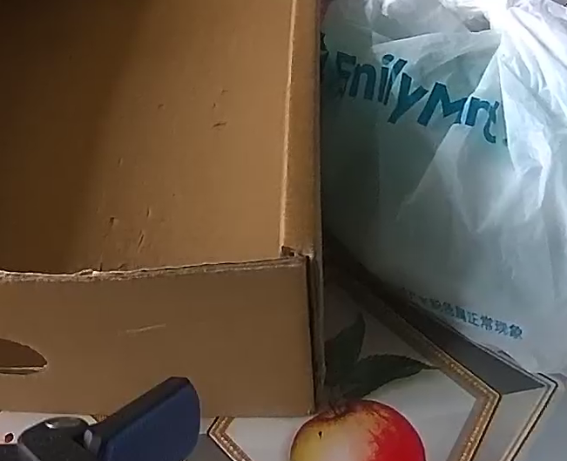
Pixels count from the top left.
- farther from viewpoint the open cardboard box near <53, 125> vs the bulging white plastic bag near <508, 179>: The open cardboard box.
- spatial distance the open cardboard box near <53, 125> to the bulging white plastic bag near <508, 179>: 285 millimeters.
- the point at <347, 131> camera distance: 269 millimeters.
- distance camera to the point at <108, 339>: 208 millimeters.
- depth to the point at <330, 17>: 289 millimeters.
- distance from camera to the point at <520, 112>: 239 millimeters.
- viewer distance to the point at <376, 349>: 280 millimeters.
